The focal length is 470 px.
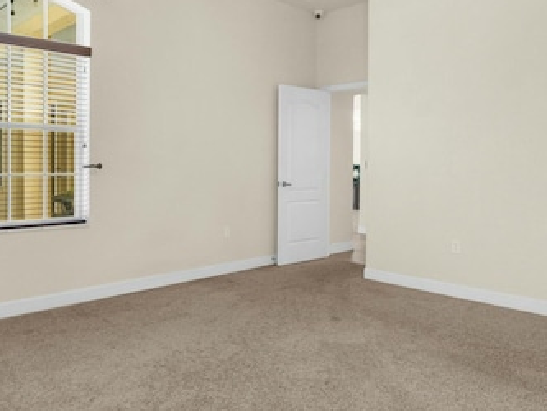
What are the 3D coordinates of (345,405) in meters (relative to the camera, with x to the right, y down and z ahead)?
(0.34, 0.98, 2.45)

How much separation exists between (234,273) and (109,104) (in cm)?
225

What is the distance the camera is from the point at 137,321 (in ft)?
11.8

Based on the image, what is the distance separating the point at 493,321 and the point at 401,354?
1.16m

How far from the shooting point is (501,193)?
426cm

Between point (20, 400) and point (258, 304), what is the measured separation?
2.11 m

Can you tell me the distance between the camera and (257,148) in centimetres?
547

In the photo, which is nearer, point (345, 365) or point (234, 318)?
point (345, 365)

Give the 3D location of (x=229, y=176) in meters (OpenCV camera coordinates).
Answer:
(-0.51, -0.33, 5.19)

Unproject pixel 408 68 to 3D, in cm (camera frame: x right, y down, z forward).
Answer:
(131, -137, 473)

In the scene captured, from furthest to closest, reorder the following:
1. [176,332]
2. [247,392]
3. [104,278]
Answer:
[104,278] → [176,332] → [247,392]

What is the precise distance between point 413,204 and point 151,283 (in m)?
2.66

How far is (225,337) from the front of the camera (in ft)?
10.9

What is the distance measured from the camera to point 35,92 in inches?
144

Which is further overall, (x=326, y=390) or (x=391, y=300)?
(x=391, y=300)

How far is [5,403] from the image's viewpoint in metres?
2.30

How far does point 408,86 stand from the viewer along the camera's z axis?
4754 mm

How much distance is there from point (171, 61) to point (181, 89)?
0.29m

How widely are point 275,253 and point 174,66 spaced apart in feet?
8.22

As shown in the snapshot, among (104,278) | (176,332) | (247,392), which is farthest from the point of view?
(104,278)

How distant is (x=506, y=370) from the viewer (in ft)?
9.76

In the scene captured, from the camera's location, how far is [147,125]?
4.36 meters

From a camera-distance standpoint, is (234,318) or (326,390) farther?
(234,318)
